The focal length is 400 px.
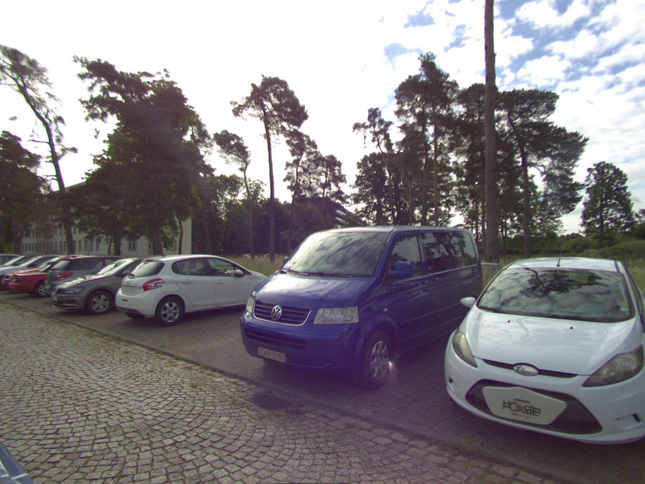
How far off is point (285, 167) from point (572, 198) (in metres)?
42.1

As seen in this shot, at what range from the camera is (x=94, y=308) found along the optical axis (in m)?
9.91

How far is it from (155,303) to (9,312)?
21.5 feet

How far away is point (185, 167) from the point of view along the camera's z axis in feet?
89.3

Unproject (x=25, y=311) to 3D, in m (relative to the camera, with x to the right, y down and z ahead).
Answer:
(-8.47, 1.93, 11.12)

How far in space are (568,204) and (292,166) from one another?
41.2m

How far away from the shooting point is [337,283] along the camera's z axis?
4723 millimetres

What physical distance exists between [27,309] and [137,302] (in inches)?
240

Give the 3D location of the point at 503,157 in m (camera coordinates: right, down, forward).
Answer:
(21.05, -9.61, 47.82)

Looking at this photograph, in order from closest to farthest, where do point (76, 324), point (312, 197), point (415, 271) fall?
point (415, 271) < point (76, 324) < point (312, 197)

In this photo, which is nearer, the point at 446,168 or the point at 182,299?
the point at 182,299

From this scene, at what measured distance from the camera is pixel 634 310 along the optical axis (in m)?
3.75

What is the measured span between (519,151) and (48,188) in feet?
164

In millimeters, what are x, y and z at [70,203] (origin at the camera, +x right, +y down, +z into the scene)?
(-15395, -2267, 23937)

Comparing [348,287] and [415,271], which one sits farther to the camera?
[415,271]

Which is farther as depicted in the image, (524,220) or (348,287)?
(524,220)

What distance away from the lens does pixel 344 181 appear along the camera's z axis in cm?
6240

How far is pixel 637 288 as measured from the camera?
3947 mm

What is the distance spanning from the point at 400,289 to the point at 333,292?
1017 mm

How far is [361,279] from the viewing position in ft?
15.4

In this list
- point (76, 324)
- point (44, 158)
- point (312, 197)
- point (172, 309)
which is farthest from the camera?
point (312, 197)

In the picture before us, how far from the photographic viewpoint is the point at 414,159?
4612 cm

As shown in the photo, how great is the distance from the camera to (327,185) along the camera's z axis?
2604 inches
